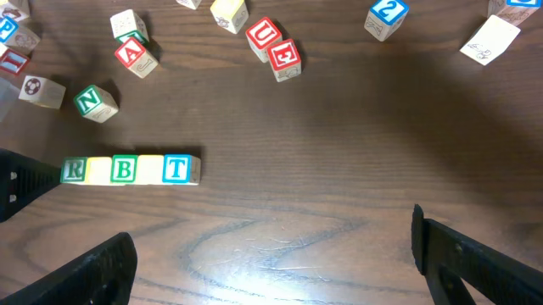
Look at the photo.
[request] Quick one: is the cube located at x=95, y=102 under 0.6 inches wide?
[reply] no
